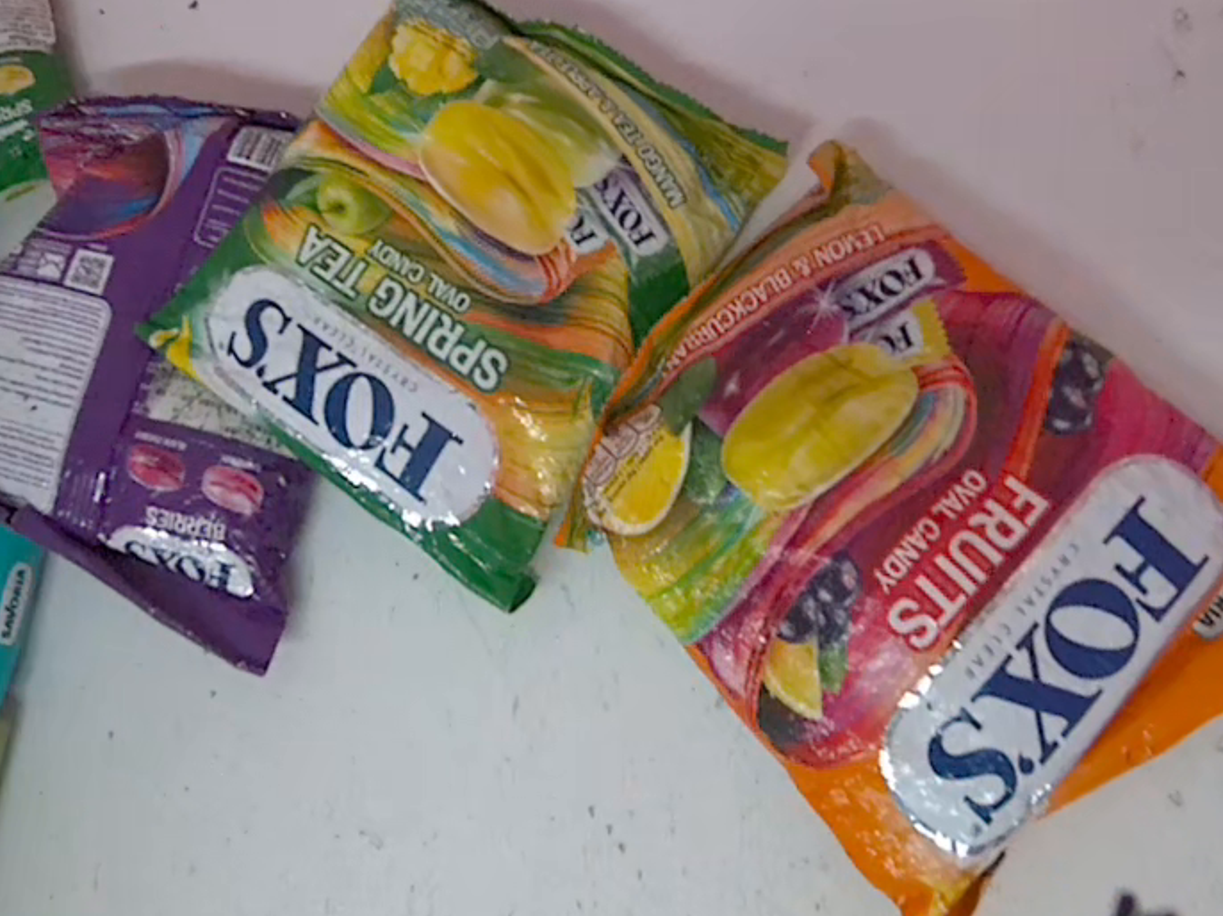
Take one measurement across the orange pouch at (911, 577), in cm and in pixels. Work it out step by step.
True span ≈ 11.9 cm
Edges: (766, 743), (1108, 354)
Span in the image = √((1108 − 766)² + (743 − 354)²) = 518 px
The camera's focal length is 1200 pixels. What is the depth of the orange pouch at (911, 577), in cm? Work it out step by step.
Depth = focal length × true span ÷ span in the image = 1200 × 11.9 ÷ 518 = 27.6 cm
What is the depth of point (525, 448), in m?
0.327
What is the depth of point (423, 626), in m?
0.348
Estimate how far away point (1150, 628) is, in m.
0.267
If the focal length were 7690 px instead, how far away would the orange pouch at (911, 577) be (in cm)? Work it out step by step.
Depth = focal length × true span ÷ span in the image = 7690 × 11.9 ÷ 518 = 176.7 cm
